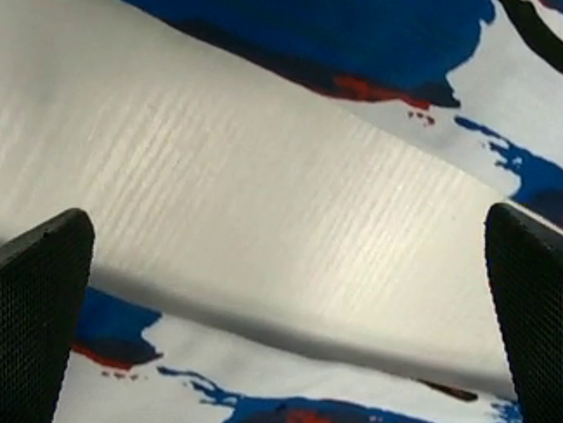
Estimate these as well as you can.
camera to the spot at pixel (302,311) longer than camera to the spot at pixel (513,370)?
Answer: yes
Range to the spot at pixel (229,420)? Reply in plain English.
Answer: The range from the camera to the spot at pixel (229,420) is 9.8 inches.
whats closer to the camera the spot at pixel (399,283) or the spot at pixel (539,283)
Reply in plain English.
Answer: Comparing the spot at pixel (399,283) and the spot at pixel (539,283), the smaller distance from the camera belongs to the spot at pixel (539,283).
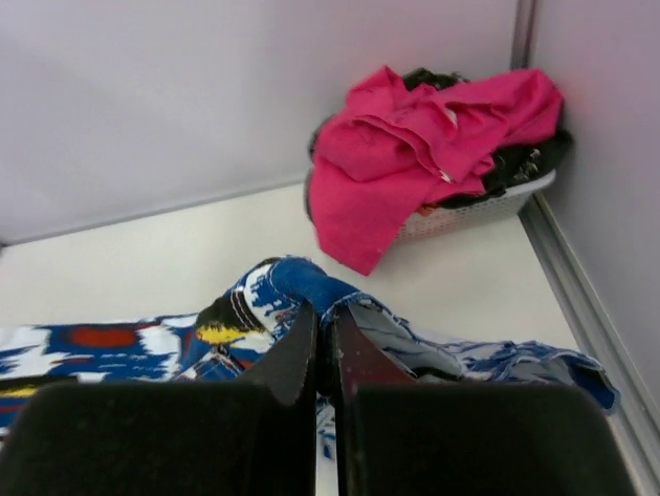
camera to the spot at pixel (612,307) longer than camera to the spot at pixel (633,192)?
Answer: yes
Range to the spot at pixel (562,64)? Reply in plain English.
Answer: The range from the camera to the spot at pixel (562,64) is 23.1 inches.
whats closer to the camera the spot at pixel (273,200) or the spot at pixel (144,20)
Reply in plain English.
Answer: Comparing the spot at pixel (273,200) and the spot at pixel (144,20), the smaller distance from the camera belongs to the spot at pixel (144,20).
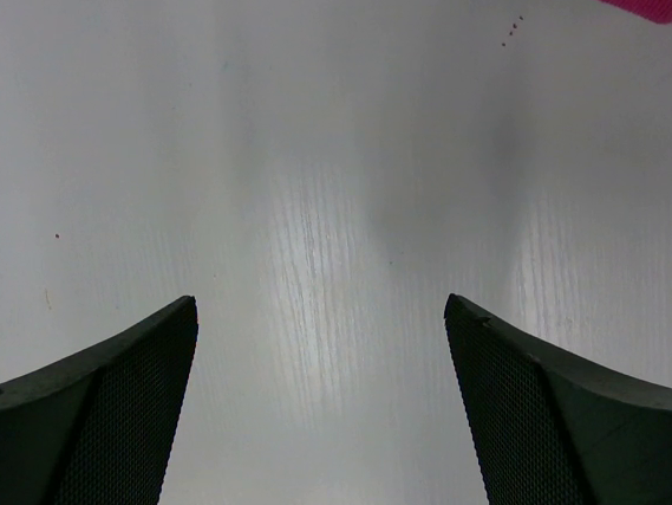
camera to the spot at pixel (449,504) longer than camera to the spot at pixel (460,157)?
Answer: yes
Range to the spot at pixel (215,146)? Reply in plain English.
Answer: The range from the camera to the spot at pixel (215,146) is 9.7 inches.
whats closer to the camera the spot at pixel (51,328) or the spot at pixel (66,500)
Reply in plain English.
Answer: Comparing the spot at pixel (51,328) and the spot at pixel (66,500), the smaller distance from the camera belongs to the spot at pixel (66,500).
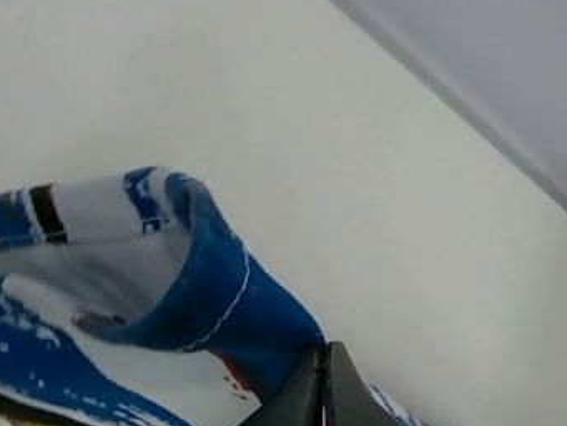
camera to the spot at pixel (557,290) longer than camera to the spot at pixel (464,366)?
Answer: yes
Range to the spot at pixel (461,12)? Reply in plain English.
Answer: The range from the camera to the spot at pixel (461,12) is 23.3 inches.
whats closer to the camera the spot at pixel (240,27) or the spot at pixel (40,158)
Reply in plain English.
Answer: Comparing the spot at pixel (240,27) and the spot at pixel (40,158), the smaller distance from the camera belongs to the spot at pixel (40,158).
